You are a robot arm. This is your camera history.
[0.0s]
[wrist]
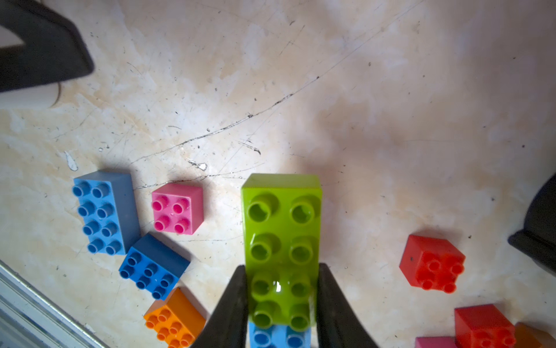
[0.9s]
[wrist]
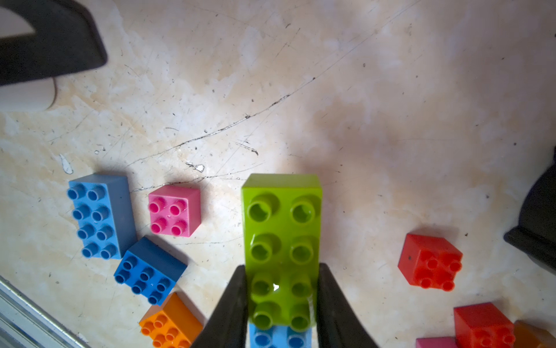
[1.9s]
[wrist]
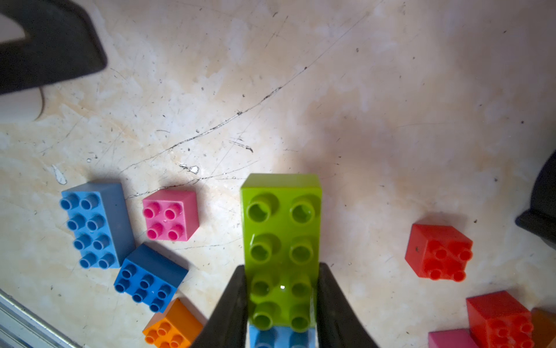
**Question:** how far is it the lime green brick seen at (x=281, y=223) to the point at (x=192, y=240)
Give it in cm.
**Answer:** About 12.8 cm.

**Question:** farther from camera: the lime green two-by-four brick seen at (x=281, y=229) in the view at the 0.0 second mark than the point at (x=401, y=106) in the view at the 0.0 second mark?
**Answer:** No.

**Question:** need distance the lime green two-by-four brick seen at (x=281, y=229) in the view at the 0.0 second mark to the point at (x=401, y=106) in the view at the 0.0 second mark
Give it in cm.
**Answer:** About 12.3 cm.

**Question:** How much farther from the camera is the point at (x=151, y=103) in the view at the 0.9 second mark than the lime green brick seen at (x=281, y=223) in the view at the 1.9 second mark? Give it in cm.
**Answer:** 7.3 cm.

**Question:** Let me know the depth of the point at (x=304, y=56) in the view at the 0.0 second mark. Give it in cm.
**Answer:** About 13.4 cm.

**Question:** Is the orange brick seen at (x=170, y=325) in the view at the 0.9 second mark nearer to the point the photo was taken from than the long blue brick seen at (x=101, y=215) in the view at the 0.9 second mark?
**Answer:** No.

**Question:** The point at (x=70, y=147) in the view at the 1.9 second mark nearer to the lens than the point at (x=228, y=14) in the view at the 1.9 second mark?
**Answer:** No.

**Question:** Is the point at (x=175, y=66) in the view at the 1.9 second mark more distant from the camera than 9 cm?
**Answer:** Yes.

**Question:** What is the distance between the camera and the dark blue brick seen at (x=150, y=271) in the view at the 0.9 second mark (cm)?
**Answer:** About 16.5 cm.

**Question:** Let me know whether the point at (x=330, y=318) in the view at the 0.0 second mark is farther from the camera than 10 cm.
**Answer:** No.

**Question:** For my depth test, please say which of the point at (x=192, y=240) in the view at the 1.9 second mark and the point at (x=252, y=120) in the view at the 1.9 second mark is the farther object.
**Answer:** The point at (x=192, y=240) in the view at the 1.9 second mark.

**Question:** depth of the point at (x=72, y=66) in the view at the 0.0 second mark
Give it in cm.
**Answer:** About 6.6 cm.

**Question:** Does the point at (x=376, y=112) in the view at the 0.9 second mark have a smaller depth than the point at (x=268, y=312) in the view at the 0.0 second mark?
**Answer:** No.

